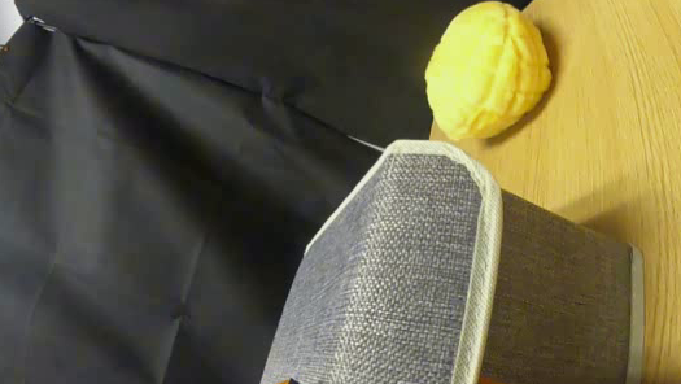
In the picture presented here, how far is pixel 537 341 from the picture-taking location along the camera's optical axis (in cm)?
16.9

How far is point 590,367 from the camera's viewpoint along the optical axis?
177 mm

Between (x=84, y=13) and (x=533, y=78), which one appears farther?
(x=84, y=13)

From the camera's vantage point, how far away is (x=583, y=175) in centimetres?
31.9

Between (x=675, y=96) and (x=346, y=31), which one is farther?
(x=346, y=31)

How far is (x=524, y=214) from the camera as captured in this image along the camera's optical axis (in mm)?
194

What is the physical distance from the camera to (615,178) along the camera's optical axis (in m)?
0.278

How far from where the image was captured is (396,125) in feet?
3.457

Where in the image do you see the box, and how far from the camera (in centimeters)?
[568, 308], 18.5 centimeters

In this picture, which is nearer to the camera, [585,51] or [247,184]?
[585,51]

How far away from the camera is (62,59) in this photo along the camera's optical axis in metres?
1.073

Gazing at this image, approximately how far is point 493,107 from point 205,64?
88.8 cm

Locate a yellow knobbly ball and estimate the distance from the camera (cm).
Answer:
(488, 69), 39.4 cm

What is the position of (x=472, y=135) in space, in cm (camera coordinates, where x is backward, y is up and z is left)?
(-46.0, 7.4, -14.8)

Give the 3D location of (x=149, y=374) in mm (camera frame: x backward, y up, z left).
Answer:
(-852, -485, 464)

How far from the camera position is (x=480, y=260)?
0.460 feet

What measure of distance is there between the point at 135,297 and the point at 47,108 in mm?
717

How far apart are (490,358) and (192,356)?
0.891m

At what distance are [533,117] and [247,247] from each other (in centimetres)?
69.7
